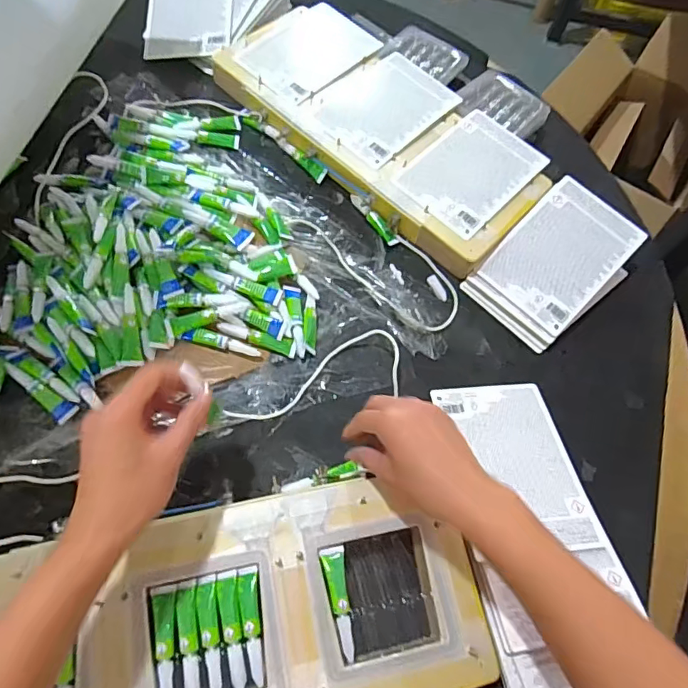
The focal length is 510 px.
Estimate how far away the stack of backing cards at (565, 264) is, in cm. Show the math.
Edge pixels: (611, 207), (502, 324)
Physical span ≈ 18.1 cm
Apparent span = sqrt((611 - 502)^2 + (324 - 207)^2) = 160 px
Distance from the camera = focal length * physical span / apparent span = 510 * 18.1 / 160 = 57.7 cm
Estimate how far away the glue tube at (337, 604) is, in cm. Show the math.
Edge pixels: (332, 546), (345, 662)
Physical span ≈ 9.4 cm
Apparent span = sqrt((345 - 332)^2 + (662 - 546)^2) = 117 px
Distance from the camera = focal length * physical span / apparent span = 510 * 9.4 / 117 = 41.0 cm
